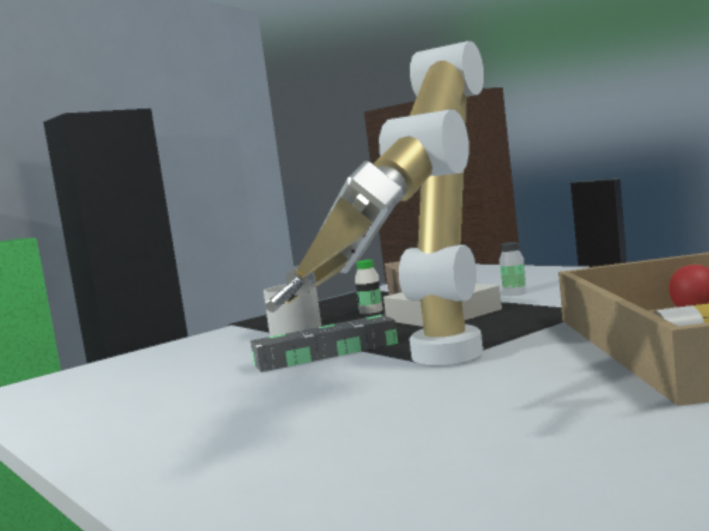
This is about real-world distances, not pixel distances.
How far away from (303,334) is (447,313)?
0.747 feet

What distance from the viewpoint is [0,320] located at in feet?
6.416

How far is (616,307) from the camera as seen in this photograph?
34.38 inches

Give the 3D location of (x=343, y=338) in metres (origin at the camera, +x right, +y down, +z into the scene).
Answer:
(-0.016, 0.106, 1.091)

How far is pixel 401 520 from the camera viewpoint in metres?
0.574

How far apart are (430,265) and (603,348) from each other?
0.779 feet

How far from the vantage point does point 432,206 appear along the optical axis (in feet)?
3.236

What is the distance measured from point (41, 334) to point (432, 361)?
1.412 metres

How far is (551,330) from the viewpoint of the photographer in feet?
3.566

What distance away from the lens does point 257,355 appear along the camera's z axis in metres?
1.059

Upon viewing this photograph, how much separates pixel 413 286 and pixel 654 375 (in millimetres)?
316

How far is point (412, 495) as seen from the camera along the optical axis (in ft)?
2.016

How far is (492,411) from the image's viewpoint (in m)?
0.783

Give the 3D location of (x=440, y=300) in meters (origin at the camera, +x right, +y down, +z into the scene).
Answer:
(0.110, 0.045, 0.971)

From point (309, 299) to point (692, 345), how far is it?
662 millimetres

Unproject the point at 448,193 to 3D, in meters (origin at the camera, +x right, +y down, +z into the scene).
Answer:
(0.123, -0.093, 0.986)

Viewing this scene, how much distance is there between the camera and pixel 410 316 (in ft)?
4.041
